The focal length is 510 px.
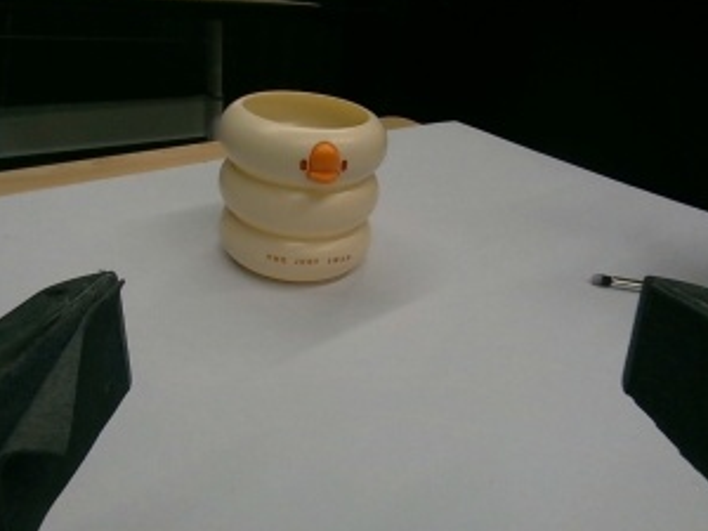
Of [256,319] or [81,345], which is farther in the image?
[256,319]

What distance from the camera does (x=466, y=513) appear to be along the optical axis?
204 mm

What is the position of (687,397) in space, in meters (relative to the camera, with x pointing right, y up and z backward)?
(0.051, -0.020, -0.081)

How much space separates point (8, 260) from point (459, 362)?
0.904 ft

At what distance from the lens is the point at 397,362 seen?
10.85 inches

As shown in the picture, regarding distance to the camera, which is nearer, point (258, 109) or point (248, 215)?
point (248, 215)

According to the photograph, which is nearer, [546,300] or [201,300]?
[201,300]

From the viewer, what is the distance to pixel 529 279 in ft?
1.227

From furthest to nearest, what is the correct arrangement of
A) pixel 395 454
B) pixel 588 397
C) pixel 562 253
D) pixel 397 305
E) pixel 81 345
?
pixel 562 253, pixel 397 305, pixel 588 397, pixel 395 454, pixel 81 345

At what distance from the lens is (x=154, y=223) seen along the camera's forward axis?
36.8 centimetres

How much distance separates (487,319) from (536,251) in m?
0.122

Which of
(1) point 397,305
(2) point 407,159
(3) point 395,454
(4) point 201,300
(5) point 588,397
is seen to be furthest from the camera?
(2) point 407,159

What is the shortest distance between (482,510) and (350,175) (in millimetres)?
179

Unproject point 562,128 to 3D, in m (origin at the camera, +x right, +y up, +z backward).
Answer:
(0.471, 0.309, -1.182)

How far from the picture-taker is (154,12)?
41.26 inches

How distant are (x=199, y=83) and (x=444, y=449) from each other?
181.7cm

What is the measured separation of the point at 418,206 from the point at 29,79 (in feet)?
4.931

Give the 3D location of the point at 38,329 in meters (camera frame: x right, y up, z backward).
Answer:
(-0.042, -0.008, -0.065)

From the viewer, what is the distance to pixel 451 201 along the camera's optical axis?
47.9cm

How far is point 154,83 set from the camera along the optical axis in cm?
168.6

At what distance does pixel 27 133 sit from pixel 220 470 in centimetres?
166.7

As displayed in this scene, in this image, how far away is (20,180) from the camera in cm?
43.6

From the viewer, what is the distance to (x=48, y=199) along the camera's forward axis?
0.377m
